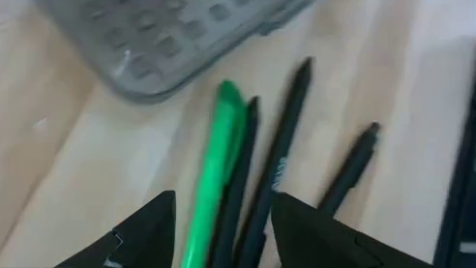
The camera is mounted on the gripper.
(1) Relative to the hand, does the dark pen at (x=237, y=206) fall on the left or right?
Options: left | right
Solution: right
(2) If I wanted my jaws lined up with the green marker at (x=208, y=186), how far would I slide sideways? Give it in millimetres.
Solution: Left 4 mm.
(3) Find the depth of the green marker at (x=208, y=186).
Options: 160 mm | 95 mm
Solution: 160 mm
